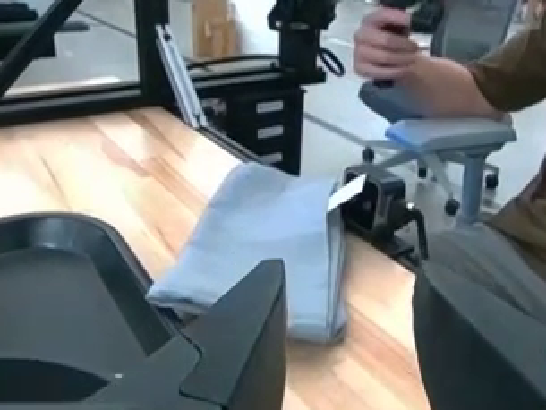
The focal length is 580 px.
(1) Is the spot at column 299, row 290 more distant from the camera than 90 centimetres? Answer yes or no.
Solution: No
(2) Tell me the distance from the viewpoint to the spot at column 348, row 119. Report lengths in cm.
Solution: ~320.2 centimetres
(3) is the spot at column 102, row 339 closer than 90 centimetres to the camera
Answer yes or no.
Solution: Yes
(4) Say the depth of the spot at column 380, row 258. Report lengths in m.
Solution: ~0.435 metres
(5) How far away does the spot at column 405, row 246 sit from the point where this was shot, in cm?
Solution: ~44.3 centimetres
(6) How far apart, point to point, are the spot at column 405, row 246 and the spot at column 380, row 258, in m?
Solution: ~0.024 metres
